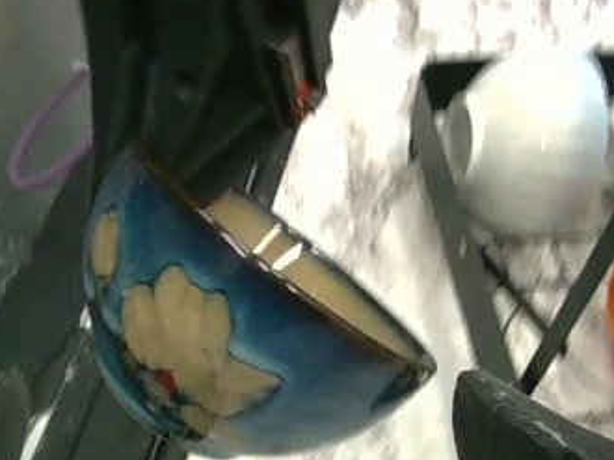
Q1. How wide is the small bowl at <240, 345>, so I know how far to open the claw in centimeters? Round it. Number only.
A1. 10

